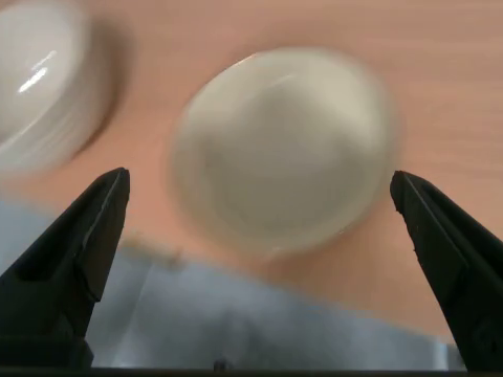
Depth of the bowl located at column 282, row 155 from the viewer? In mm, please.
Roughly 210 millimeters.
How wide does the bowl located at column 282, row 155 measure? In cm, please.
14.1 centimeters wide.
